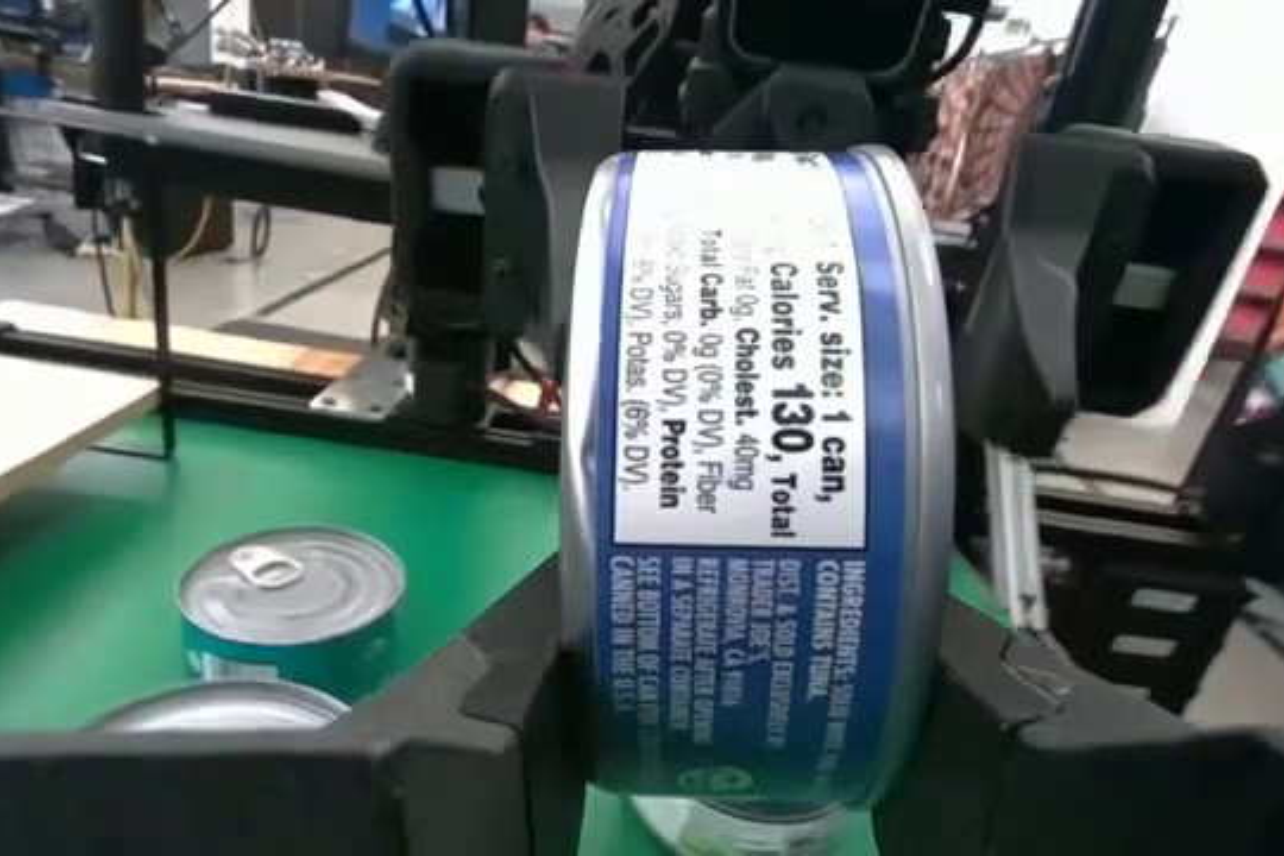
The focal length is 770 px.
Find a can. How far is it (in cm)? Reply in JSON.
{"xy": [757, 555], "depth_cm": 6.9}
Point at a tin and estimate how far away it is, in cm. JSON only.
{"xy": [217, 705], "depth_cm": 20.7}
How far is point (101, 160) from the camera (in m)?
0.788
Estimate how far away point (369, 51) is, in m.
0.780
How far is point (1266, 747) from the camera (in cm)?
3.8
